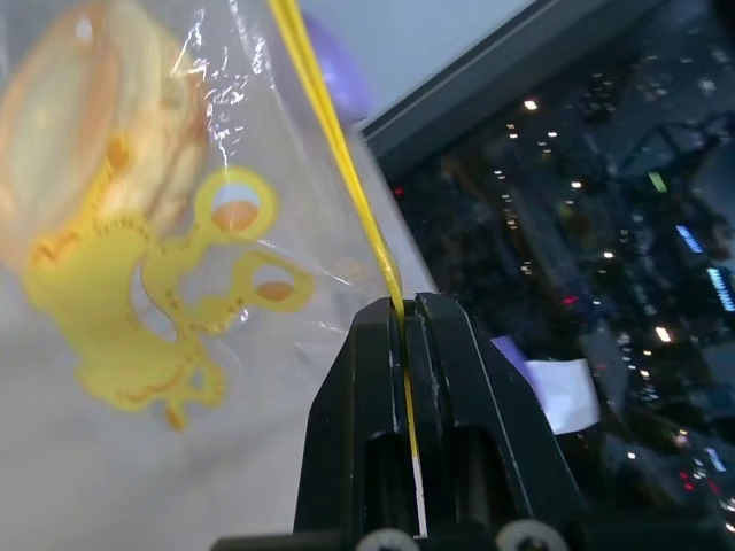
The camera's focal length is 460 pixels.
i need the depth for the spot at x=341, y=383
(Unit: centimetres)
6.9 cm.
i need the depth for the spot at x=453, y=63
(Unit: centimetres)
72.6 cm.
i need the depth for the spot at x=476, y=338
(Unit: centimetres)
7.6 cm.
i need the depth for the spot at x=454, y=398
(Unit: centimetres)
6.3 cm.
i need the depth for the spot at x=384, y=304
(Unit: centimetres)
9.0 cm.
